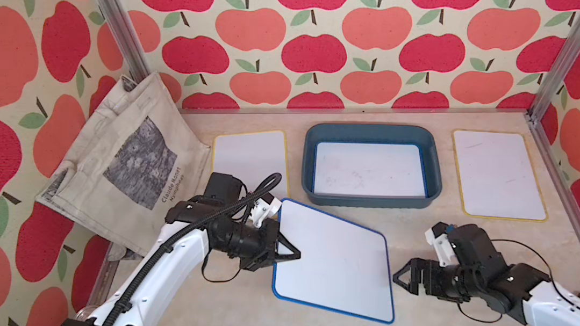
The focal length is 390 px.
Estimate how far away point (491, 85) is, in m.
1.20
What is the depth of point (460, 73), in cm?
118.0
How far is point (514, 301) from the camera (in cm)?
59.2
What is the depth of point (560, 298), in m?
0.56
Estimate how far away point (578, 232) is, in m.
0.99
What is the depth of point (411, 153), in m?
1.11
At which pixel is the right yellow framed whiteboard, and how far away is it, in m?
(498, 179), 1.068 m
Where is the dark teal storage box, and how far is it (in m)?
(423, 134), 1.086 m
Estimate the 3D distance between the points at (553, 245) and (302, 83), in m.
0.80
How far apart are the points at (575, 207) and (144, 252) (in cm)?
111.2
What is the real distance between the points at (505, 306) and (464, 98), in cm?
77.6
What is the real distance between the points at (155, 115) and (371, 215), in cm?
57.4
